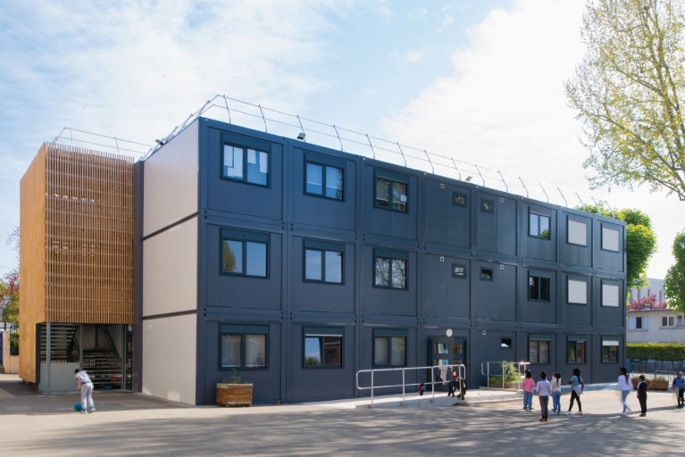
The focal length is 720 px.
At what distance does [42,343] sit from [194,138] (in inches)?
430

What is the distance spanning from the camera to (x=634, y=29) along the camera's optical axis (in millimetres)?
24828

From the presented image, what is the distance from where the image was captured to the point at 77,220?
27422 millimetres

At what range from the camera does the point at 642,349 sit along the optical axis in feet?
185

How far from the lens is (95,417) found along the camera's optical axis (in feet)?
62.5

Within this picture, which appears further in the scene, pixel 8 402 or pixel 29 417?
pixel 8 402

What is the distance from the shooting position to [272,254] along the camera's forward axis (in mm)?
25156

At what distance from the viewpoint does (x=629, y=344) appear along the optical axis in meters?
57.6

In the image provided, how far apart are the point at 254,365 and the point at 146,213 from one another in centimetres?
816

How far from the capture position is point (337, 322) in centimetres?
2669

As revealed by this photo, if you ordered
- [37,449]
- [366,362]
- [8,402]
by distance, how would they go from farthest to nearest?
[366,362] → [8,402] → [37,449]

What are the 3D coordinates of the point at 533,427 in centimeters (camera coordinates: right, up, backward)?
(532, -555, -1995)

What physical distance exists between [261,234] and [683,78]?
50.4 ft

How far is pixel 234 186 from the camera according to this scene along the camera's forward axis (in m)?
24.5

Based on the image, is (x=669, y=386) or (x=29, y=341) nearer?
(x=29, y=341)

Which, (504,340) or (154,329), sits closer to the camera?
(154,329)

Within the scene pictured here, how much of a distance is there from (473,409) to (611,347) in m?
18.3

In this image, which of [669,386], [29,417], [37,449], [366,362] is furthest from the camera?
[669,386]

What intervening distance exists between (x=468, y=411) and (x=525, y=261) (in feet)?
41.8

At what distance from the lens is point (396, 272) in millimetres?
29391

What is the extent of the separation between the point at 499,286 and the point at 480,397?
733 centimetres

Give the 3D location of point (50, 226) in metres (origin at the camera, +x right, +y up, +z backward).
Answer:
(-10.93, 0.08, -26.84)

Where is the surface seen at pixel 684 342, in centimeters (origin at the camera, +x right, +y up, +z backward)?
(2851, -949, -5978)
